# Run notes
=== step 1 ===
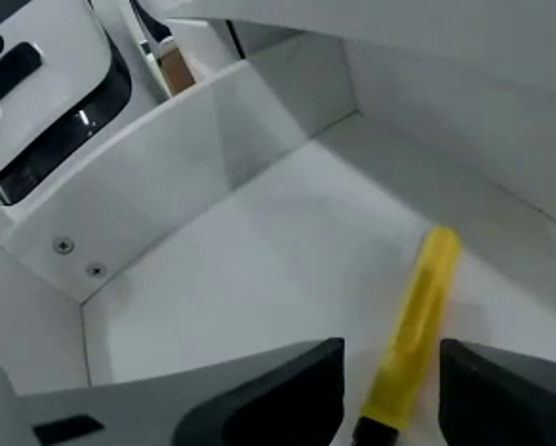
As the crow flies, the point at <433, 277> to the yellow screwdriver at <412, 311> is 18 millimeters.
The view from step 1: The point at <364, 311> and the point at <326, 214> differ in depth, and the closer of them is the point at <364, 311>.
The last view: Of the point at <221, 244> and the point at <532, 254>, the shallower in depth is the point at <532, 254>.
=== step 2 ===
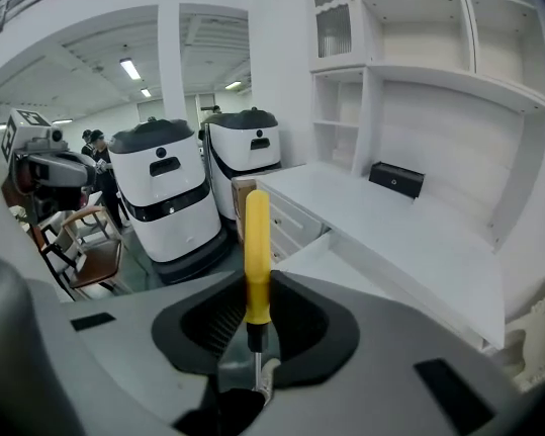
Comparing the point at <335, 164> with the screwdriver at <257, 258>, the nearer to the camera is the screwdriver at <257, 258>.
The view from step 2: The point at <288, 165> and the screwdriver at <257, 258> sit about 1324 millimeters from each other.
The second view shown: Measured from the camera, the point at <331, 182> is 638 millimeters away.
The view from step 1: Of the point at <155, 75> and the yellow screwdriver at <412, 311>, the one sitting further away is the point at <155, 75>.
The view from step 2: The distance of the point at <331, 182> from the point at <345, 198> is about 137 millimeters.
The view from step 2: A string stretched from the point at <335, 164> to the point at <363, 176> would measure 199 millimeters.
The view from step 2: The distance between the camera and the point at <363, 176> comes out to 703 millimeters.
